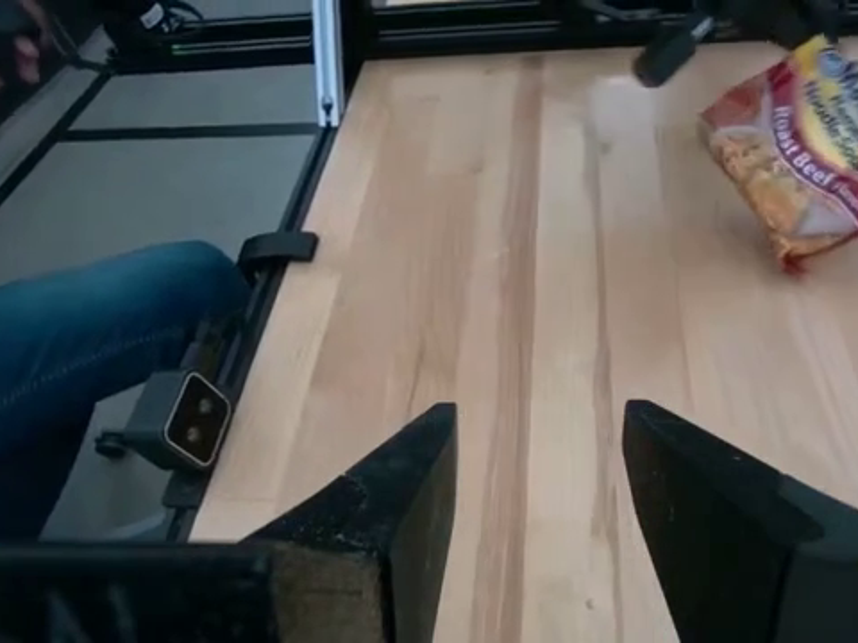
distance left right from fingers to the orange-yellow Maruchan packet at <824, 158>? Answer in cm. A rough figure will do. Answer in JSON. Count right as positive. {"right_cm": 19}
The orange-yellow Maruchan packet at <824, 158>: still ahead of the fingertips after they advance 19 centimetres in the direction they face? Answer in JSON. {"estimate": true}
